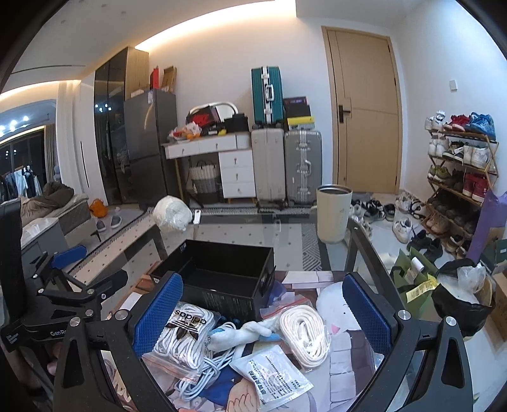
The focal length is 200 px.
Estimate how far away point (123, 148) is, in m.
1.914
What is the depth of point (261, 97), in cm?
152.9
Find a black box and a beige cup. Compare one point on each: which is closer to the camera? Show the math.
Black box: at (227, 279), depth ≈ 34.8 cm
Beige cup: at (333, 198), depth ≈ 38.8 cm
Depths: 34.8 < 38.8
Closer to the camera: black box
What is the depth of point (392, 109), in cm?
166.1
